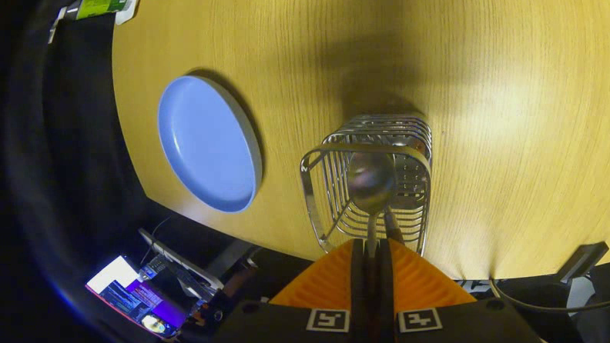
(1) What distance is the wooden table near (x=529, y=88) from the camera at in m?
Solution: 0.128
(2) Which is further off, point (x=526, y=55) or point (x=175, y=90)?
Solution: point (x=175, y=90)
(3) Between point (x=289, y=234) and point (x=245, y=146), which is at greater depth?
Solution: point (x=289, y=234)
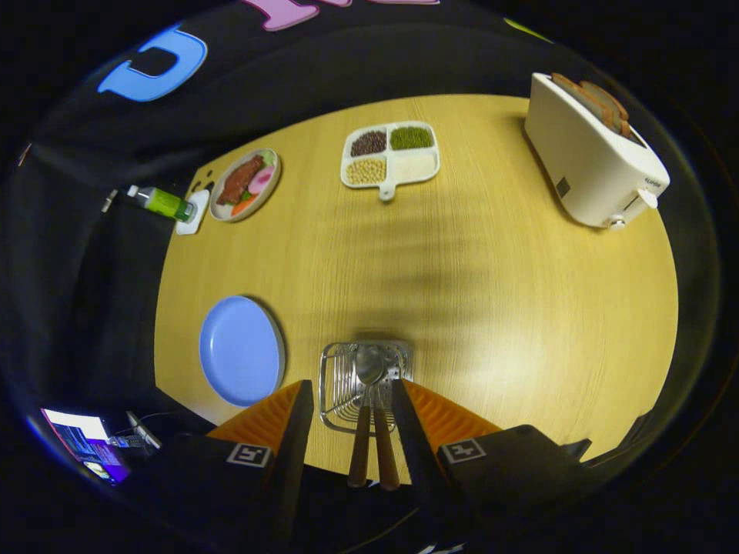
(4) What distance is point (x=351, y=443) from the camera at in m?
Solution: 0.267
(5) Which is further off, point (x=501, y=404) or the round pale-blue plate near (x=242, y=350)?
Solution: round pale-blue plate near (x=242, y=350)
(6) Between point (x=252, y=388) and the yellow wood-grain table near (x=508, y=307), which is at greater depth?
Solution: point (x=252, y=388)
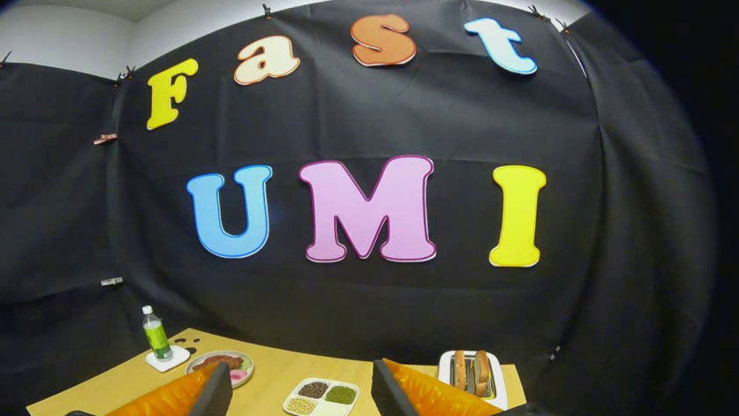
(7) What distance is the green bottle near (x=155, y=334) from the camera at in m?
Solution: 0.608
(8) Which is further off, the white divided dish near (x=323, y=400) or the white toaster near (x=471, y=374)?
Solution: white divided dish
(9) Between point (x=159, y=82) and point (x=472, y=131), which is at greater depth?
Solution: point (x=159, y=82)
